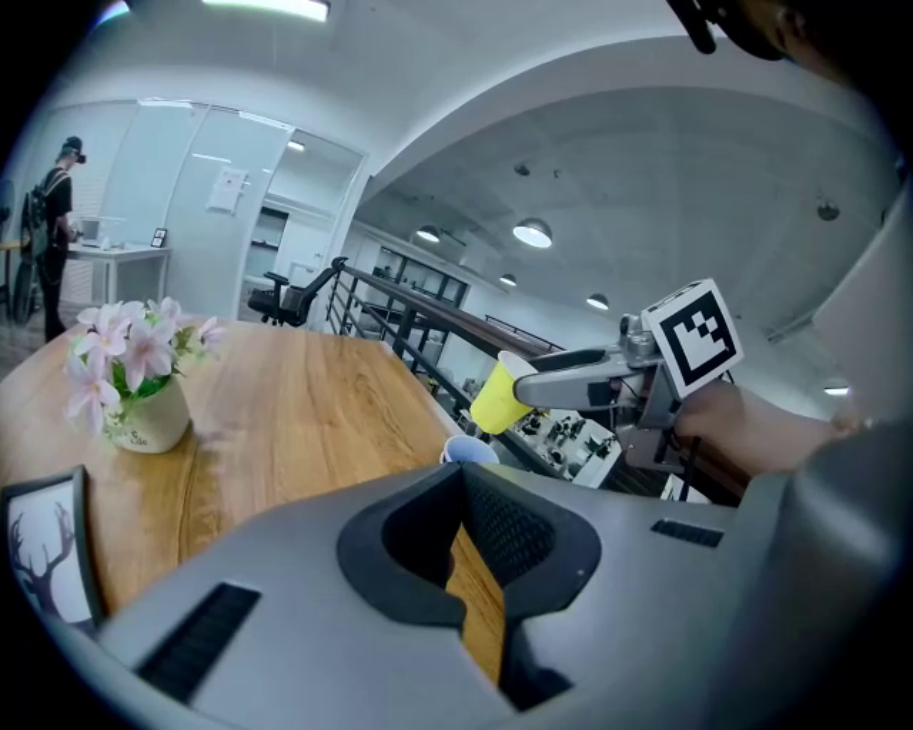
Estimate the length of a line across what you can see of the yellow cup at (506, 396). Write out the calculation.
Real size ≈ 5.5 cm
Endpoints: (483, 384), (531, 410)
Apparent size = √((531 - 483)² + (410 - 384)²) = 55 px
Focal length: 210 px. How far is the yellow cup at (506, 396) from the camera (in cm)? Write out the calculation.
Distance from the camera = focal length · real size / apparent size = 210 · 5.5 / 55 = 21.0 cm
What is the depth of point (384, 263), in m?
5.395
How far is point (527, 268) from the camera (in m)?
5.602
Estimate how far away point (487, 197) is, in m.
3.570
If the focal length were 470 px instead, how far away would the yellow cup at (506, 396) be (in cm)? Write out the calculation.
Distance from the camera = focal length · real size / apparent size = 470 · 5.5 / 55 = 47.0 cm
